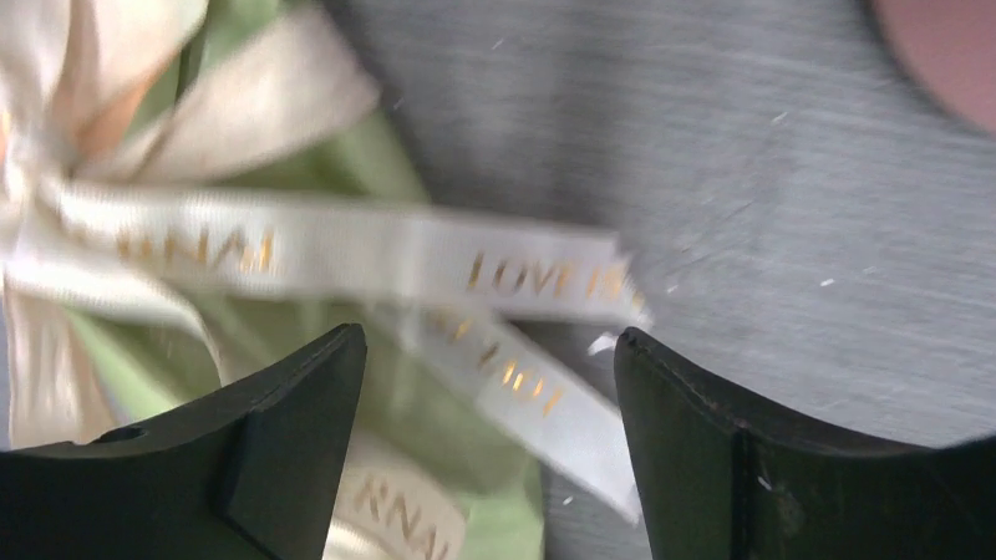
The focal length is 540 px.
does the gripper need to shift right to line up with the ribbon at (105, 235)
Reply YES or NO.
NO.
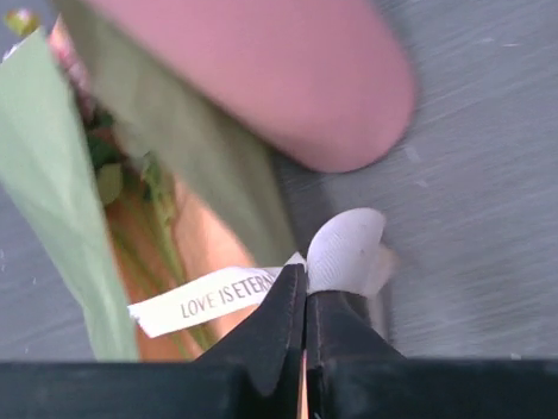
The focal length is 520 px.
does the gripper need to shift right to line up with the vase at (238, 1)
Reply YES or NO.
NO.
